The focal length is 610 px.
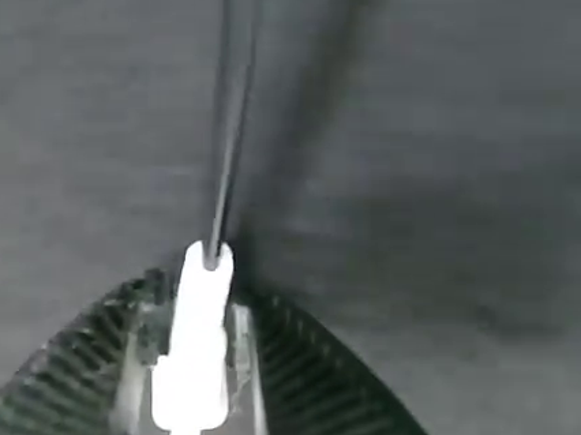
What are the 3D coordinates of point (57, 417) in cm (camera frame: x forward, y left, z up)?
(8.9, 3.4, -3.0)

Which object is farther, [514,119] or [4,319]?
[4,319]

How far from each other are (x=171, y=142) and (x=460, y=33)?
0.155 feet

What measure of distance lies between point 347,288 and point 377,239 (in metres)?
0.015

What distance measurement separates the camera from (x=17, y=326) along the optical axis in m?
0.146

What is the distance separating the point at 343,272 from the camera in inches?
4.54

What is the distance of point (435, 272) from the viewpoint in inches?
4.39

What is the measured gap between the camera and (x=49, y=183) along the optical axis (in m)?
0.111

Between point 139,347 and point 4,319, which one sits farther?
point 4,319

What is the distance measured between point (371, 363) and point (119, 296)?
5.6 centimetres

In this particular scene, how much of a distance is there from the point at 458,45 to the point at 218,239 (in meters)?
0.053

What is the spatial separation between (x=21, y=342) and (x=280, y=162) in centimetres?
9.3

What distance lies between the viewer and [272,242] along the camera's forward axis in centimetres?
11.3

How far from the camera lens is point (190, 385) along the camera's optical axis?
4.75 inches

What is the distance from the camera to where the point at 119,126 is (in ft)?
0.328

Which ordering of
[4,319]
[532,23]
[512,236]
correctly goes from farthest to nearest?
[4,319]
[512,236]
[532,23]

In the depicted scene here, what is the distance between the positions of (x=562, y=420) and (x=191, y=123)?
103 millimetres

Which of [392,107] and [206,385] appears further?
[206,385]

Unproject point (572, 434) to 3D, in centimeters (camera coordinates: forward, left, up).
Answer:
(14.0, -6.2, -4.8)

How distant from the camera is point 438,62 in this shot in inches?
3.30

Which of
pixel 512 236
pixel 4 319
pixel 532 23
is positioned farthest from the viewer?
pixel 4 319

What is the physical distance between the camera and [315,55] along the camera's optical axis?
8.6 cm

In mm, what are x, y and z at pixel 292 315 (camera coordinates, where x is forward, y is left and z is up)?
(115, 0, -18)
